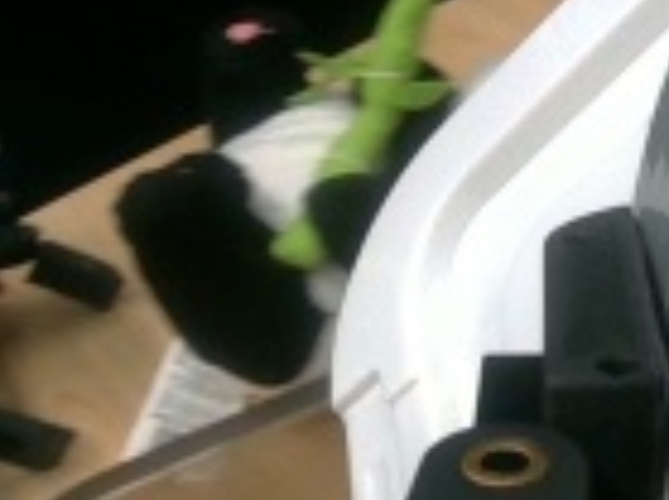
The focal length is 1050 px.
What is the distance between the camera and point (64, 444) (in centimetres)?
44.8

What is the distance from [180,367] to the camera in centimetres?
48.5

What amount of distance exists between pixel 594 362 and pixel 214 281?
30.4 centimetres

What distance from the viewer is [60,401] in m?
0.493

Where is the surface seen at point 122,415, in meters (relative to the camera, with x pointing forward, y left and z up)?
(0.474, 0.087, -0.071)

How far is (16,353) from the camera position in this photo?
1.732ft

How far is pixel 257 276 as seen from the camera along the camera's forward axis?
37.6 centimetres

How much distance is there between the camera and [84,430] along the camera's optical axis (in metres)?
0.474

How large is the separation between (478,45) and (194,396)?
0.288 m

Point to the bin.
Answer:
[113,483]

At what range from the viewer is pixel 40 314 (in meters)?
0.547

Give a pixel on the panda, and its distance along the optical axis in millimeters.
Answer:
(257, 194), 384 millimeters

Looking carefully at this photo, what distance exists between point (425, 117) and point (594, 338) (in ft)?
1.077

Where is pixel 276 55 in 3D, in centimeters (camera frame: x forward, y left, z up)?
(44.1, 2.1, 8.0)

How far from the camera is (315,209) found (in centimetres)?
36.7
